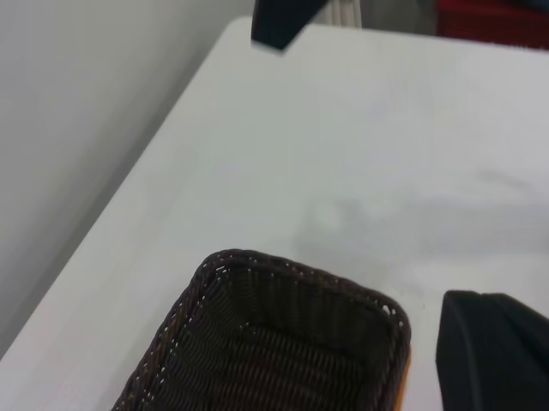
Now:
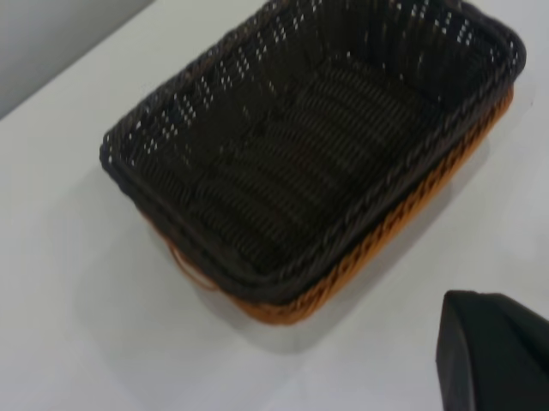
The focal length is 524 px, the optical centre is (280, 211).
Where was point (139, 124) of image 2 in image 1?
out of view
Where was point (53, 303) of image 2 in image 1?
out of view
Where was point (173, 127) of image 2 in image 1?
out of view
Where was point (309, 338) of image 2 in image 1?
out of view
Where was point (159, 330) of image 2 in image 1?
out of view
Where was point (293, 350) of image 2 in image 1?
out of view
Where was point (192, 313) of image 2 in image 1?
out of view
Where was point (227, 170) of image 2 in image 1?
out of view
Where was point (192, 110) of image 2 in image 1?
out of view
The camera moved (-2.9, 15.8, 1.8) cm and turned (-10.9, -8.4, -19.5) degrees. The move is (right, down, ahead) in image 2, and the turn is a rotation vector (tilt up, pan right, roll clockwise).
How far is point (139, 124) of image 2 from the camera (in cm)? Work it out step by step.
In image 1: out of view, so can't triangulate
Depth by eye ≈ 43.5 cm
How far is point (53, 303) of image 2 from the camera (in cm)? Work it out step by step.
In image 1: out of view, so can't triangulate
Depth by eye ≈ 48.9 cm
